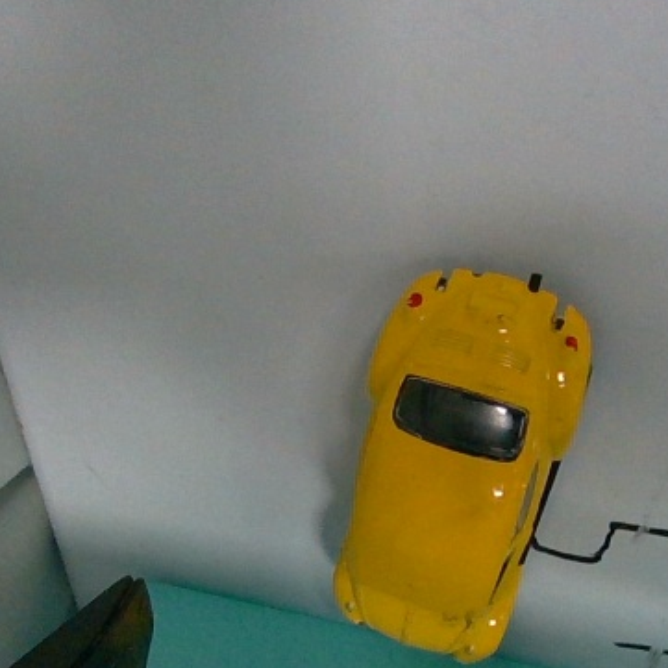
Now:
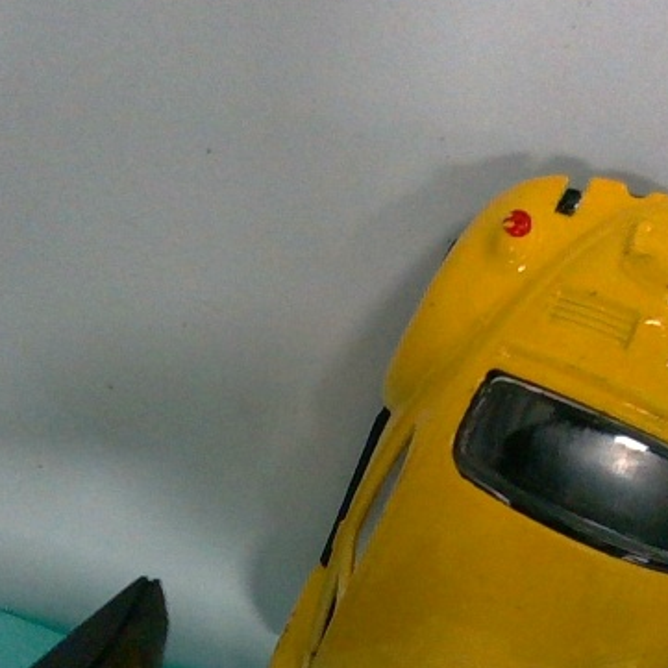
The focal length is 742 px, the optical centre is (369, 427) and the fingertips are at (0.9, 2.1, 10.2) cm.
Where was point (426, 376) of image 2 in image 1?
[381, 383]
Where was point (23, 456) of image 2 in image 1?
[169, 472]
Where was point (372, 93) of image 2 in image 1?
[344, 239]
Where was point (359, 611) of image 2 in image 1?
[364, 512]
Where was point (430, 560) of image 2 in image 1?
[388, 475]
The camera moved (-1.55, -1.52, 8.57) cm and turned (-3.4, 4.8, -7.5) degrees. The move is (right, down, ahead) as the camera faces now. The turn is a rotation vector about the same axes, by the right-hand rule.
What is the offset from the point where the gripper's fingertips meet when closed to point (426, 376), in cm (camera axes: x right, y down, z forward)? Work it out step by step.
Match in image 1: (381, 383)
Lens distortion: small
Without the rotation = (381, 383) rotated by (3.4, -4.8, 7.5) degrees = (327, 336)
Shift in x = 327 − 426 = -99 px
Pixels from centre = 327 − 369 = -42 px
Depth = (focal length × move right − pixels from centre × move ahead) / shift = (742 × (-1.55) − (-42) × 8.57) / (-99) = (-1150.1 − (-359.94)) / (-99) = -790.16 / (-99) = 8.0 cm
Right of the camera = (x − centre x) × depth / focal length = (426 − 369) × 8.0 / 742 = 0.6 cm
Down from the camera = (y − centre y) × depth / focal length = (376 − 427) × 8.0 / 742 = -0.5 cm
From the fingertips = (right, down, depth) − fingertips = (0.6, -0.5, 8.0) − (0.9, 2.1, 10.2) = (-0.3, -2.6, -2.2) cm
If I closed now, would that point be between the fingertips? no
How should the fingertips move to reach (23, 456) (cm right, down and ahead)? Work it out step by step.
Match in image 1: (169, 472)
Lens distortion: small
Without the rotation = (169, 472) rotated by (3.4, -4.8, 7.5) degrees = (100, 397)
Shift in x = 100 − 23 = 77 px
Pixels from centre = 100 − 369 = -269 px
Depth = (focal length × move right − pixels from centre × move ahead) / shift = (742 × (-1.55) − (-269) × 8.57) / 77 = (-1150.1 − (-2305.33)) / 77 = 1155.23 / 77 = 15.0 cm
Right of the camera = (x − centre x) × depth / focal length = (23 − 369) × 15.0 / 742 = -7.0 cm
Down from the camera = (y − centre y) × depth / focal length = (456 − 427) × 15.0 / 742 = 0.6 cm
From the fingertips = (right, down, depth) − fingertips = (-7.0, 0.6, 15.0) − (0.9, 2.1, 10.2) = (-7.9, -1.5, 4.8) cm
If I closed now, would that point be between the fingertips? no
